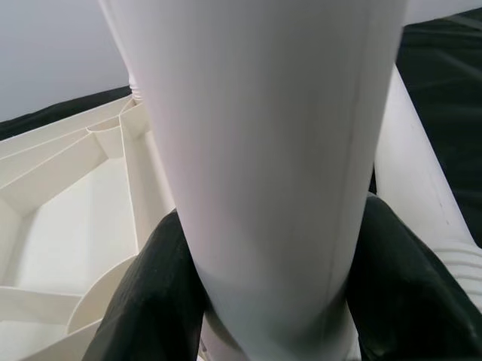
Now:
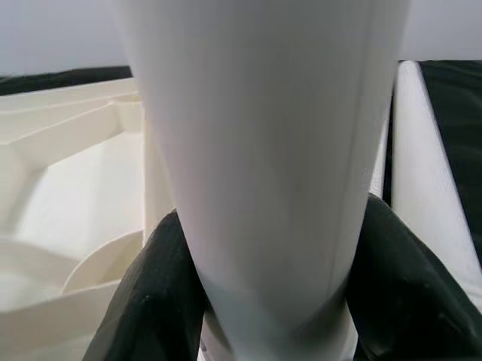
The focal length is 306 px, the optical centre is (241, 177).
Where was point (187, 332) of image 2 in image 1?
on the gripper
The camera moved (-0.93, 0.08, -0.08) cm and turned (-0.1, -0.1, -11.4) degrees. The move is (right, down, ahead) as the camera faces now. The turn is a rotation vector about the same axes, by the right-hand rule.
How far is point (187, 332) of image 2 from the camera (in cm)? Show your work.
Same point in image 1: it moves with the camera, so can't triangulate
Estimated depth ≈ 5.9 cm
